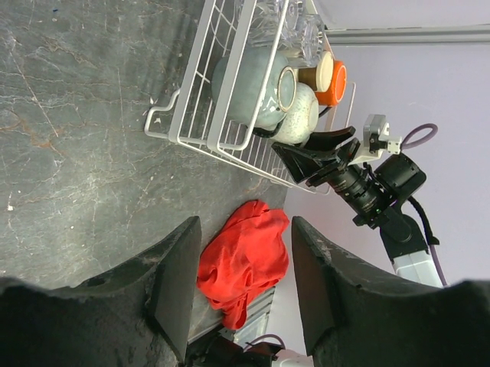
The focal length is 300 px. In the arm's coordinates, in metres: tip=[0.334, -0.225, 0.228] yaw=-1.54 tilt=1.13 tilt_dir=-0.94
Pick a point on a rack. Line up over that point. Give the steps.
Rack: pixel (201, 128)
Spot straight below the gripper: (23, 164)
Error right in the picture ≈ 0.239 m
Error up in the picture ≈ -0.004 m
Picture right, in the arm's axes = (cos(yaw), sin(yaw)) = (cos(-1.54), sin(-1.54)) = (0.031, -1.000)
Picture up, in the arm's axes = (-sin(yaw), cos(yaw)) = (1.000, 0.031)
Move = error right × picture right + error up × picture up = 0.239 × (0.031, -1.000) + (-0.004) × (1.000, 0.031) = (0.003, -0.239) m
Goal = tip + move = (0.334, -0.225) + (0.003, -0.239) = (0.337, -0.464) m
Distance to move = √(0.003² + (-0.239)²) = 0.239 m
Lined up to begin with (within 0.02 m)? 0.239 ≥ 0.02, so no
